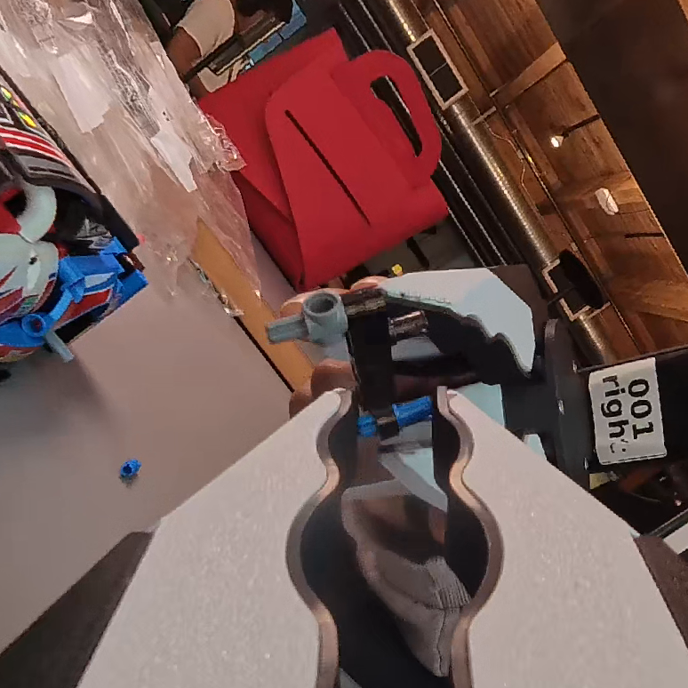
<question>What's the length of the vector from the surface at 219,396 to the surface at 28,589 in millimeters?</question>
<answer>~295 millimeters.</answer>
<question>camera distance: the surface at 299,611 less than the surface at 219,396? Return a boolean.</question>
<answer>True</answer>
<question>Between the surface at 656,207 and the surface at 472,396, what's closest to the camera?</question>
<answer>The surface at 472,396.</answer>
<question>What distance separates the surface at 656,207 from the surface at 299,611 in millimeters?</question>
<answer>~4984 millimeters.</answer>
